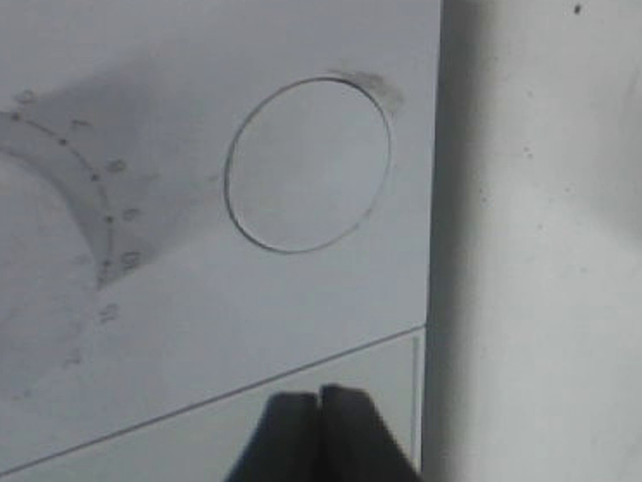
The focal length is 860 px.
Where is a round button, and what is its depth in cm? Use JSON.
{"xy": [309, 164], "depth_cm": 16.4}
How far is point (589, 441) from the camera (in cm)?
18.1
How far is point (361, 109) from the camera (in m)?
0.164
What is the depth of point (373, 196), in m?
0.174
